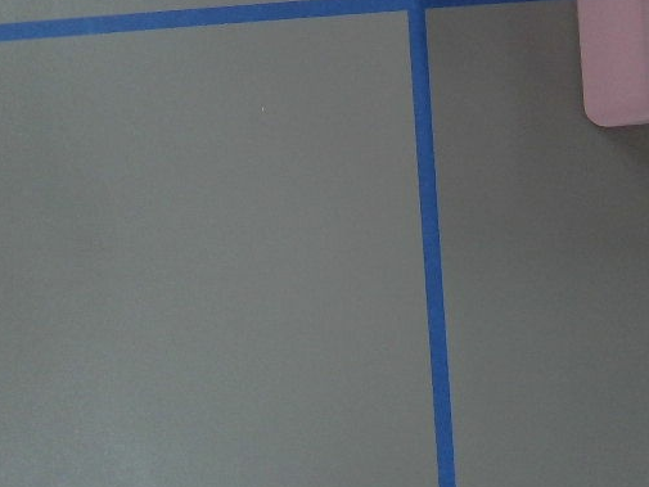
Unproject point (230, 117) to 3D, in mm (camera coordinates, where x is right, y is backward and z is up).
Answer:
(-54, -342, 72)

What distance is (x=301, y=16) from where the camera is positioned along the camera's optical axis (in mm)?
338

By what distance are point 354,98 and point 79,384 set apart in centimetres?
23.1

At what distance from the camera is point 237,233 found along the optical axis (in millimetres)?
346

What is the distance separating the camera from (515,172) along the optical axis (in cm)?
33.8

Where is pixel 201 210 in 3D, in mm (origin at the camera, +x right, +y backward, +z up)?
(-71, -346, 19)

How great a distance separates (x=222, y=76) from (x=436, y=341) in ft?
0.64

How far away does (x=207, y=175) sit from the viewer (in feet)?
1.13

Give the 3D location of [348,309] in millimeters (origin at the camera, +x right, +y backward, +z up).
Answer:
(14, -346, -38)

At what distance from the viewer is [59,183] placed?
348 mm

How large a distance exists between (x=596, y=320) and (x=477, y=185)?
0.341 feet

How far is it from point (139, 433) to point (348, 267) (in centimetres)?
15.6

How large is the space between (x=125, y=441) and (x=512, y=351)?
0.23 metres

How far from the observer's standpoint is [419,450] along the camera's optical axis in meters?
0.35

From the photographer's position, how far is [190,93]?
343mm

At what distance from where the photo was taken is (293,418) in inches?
13.82

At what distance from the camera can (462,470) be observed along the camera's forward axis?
34.9cm

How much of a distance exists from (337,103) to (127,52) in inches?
4.85
